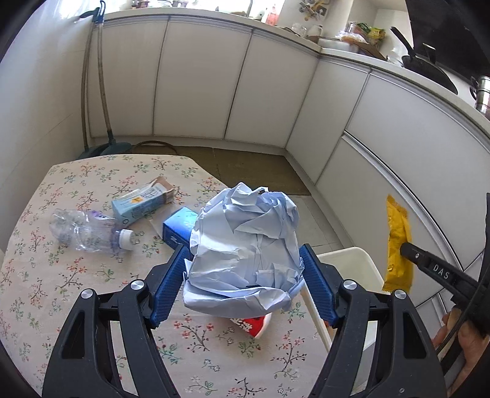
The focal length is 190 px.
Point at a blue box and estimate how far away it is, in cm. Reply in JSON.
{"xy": [177, 227], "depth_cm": 27.7}
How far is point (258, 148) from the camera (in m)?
1.145
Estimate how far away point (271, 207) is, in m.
0.109
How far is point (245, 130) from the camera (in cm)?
102.3
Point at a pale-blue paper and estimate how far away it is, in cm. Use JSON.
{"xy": [245, 268], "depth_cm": 9.5}
